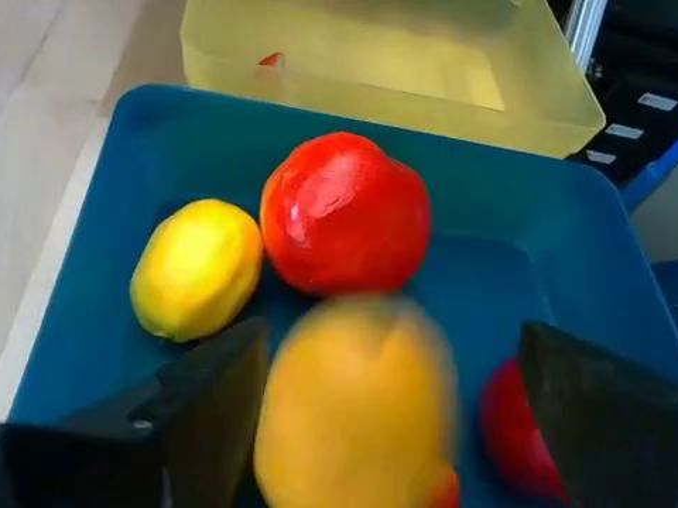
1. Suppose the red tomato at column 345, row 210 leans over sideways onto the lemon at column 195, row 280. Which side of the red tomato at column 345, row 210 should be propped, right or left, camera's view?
left
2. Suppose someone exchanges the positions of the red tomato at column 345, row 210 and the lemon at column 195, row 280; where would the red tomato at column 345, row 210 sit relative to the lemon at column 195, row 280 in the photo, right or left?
left
